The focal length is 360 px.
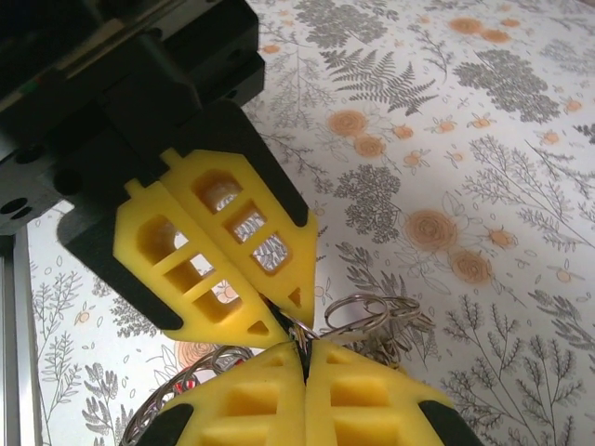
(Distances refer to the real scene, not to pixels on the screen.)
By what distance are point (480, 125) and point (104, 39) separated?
35.8cm

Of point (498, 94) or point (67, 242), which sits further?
point (498, 94)

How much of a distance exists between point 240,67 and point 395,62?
14.15 inches

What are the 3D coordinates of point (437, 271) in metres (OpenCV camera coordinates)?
(0.103, 0.037, 0.273)

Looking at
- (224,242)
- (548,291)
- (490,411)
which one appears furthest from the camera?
(548,291)

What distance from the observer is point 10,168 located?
78 millimetres

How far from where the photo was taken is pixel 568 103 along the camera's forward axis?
1.197ft

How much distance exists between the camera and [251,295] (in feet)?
0.325

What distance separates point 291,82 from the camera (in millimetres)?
423

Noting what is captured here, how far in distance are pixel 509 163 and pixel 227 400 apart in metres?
0.340

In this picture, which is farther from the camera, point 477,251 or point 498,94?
point 498,94

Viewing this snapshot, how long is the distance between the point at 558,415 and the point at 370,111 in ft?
0.975

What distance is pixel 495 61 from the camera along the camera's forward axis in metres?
0.414

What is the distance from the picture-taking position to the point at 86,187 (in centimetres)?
8.2

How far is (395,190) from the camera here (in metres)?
0.320

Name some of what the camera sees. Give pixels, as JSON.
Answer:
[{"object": "keyring", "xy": [372, 311]}]

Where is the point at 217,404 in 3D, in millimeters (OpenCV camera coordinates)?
(-15, 33, 64)

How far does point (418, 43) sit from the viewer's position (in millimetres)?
449
